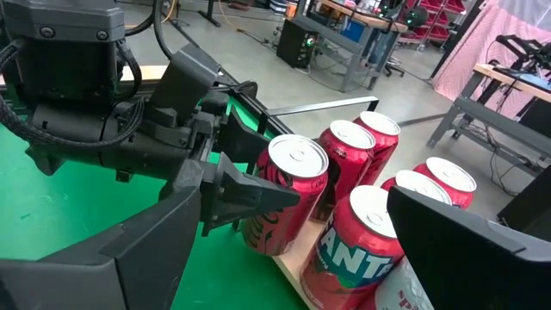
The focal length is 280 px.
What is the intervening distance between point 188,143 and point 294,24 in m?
3.477

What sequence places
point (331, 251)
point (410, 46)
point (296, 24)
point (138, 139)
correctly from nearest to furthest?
point (138, 139) → point (331, 251) → point (296, 24) → point (410, 46)

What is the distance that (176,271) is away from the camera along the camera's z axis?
0.086m

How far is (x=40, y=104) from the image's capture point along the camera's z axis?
19.7 cm

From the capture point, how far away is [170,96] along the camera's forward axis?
207 millimetres

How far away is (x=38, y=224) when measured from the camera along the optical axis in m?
0.314

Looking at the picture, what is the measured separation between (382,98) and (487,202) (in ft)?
5.631

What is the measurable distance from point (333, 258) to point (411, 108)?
3664 mm

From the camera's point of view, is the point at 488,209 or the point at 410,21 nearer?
the point at 488,209

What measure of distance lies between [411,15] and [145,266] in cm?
408.1

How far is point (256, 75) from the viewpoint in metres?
3.073

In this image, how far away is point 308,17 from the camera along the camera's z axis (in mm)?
3487

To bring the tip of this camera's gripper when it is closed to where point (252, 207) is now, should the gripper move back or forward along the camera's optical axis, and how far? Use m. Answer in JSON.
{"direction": "forward", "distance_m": 0.110}

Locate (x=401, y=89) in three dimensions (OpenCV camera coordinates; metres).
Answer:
(1.836, -0.932, 3.998)

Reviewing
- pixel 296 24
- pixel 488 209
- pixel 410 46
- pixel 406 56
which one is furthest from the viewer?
pixel 410 46

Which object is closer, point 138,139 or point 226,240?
point 138,139

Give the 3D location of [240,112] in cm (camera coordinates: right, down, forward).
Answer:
(-7.5, -9.4, 63.3)

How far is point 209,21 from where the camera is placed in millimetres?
4254

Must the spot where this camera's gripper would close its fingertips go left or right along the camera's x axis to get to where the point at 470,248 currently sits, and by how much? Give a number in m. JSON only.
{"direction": "right", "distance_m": 0.038}

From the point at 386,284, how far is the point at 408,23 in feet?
12.922

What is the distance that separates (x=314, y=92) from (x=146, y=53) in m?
1.731

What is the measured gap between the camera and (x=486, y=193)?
2.269 meters

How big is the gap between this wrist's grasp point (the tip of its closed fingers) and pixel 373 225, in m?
0.123

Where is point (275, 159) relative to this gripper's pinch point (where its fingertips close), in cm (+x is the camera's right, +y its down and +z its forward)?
(-0.9, -1.4, 12.6)

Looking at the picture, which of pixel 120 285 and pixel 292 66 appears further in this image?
pixel 292 66

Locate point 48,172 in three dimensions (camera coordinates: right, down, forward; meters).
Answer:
(-0.189, 0.016, 0.233)

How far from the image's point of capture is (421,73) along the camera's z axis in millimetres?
4639
